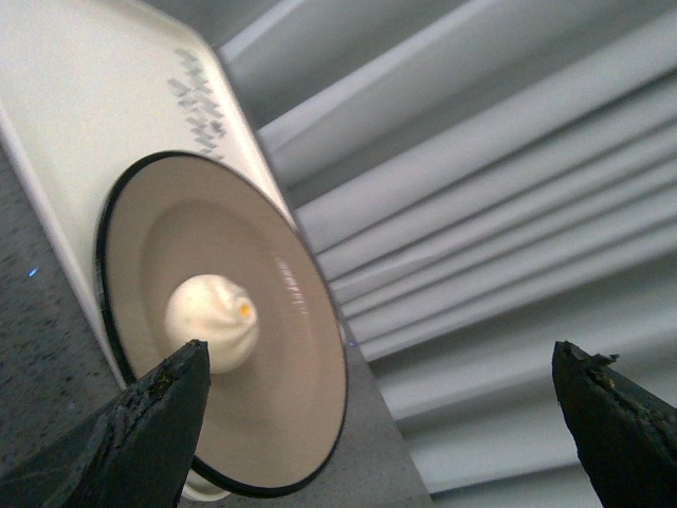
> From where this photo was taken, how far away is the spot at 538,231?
about 41.9 centimetres
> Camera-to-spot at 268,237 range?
about 35.2 centimetres
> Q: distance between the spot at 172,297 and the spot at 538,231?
about 35.0 centimetres
